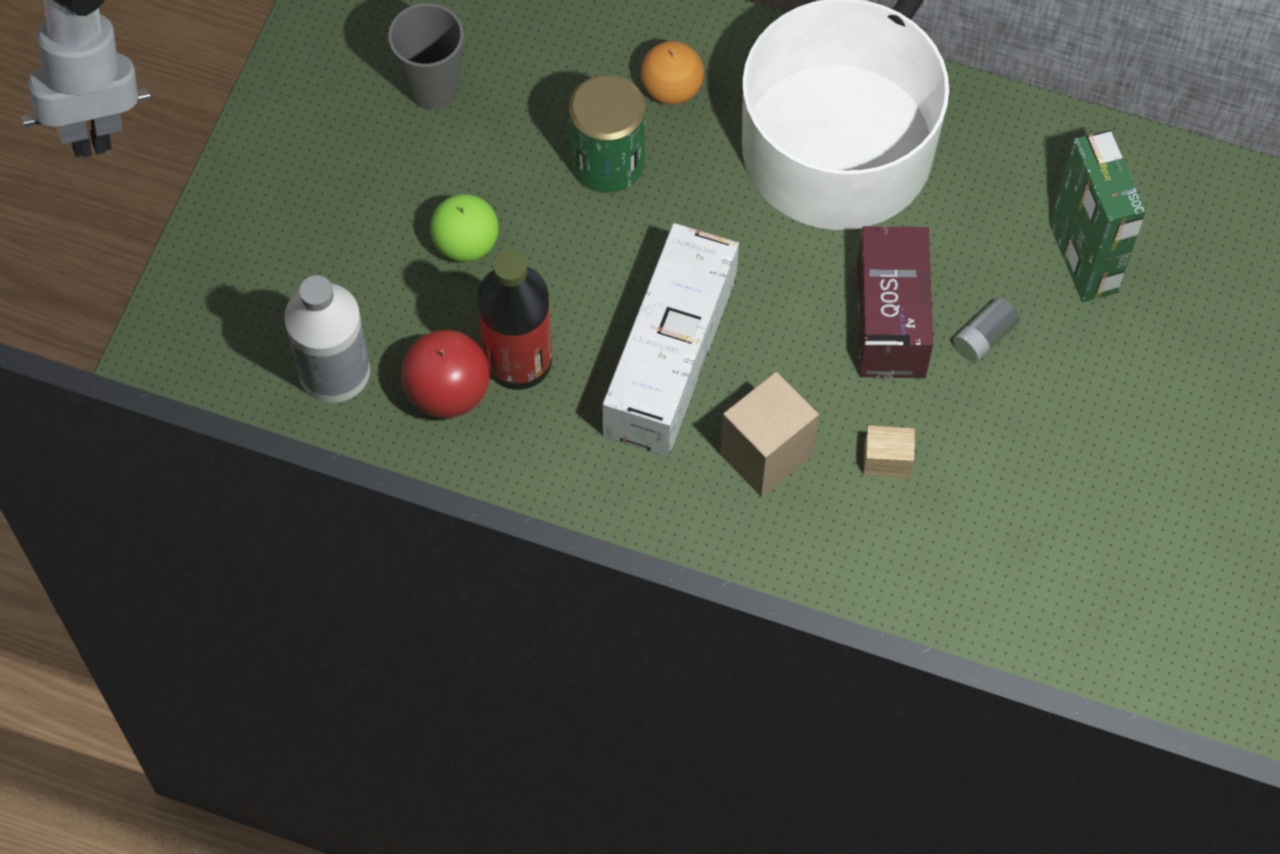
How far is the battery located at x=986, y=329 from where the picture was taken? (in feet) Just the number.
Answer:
8.4
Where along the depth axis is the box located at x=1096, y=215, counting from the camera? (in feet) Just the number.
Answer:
8.2
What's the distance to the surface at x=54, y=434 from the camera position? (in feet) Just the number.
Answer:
7.4
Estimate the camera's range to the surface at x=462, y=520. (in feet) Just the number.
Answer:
6.9
